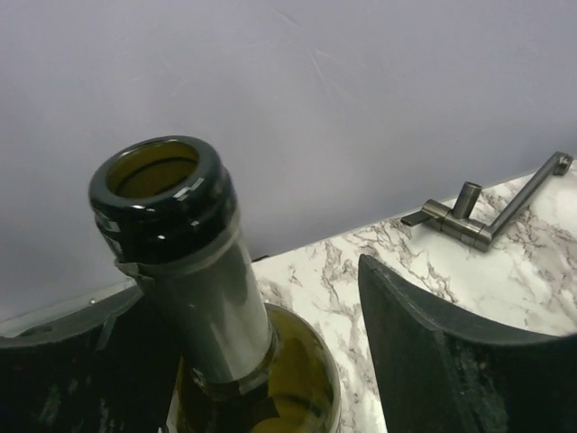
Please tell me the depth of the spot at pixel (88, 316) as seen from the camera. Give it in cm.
8.7
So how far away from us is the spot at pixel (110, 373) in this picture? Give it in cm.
8.1
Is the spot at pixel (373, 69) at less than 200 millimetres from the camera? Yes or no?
No.
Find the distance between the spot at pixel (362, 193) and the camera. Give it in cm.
45.2
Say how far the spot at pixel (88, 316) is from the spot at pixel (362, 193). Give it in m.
0.396
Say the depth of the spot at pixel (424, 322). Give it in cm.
7.9
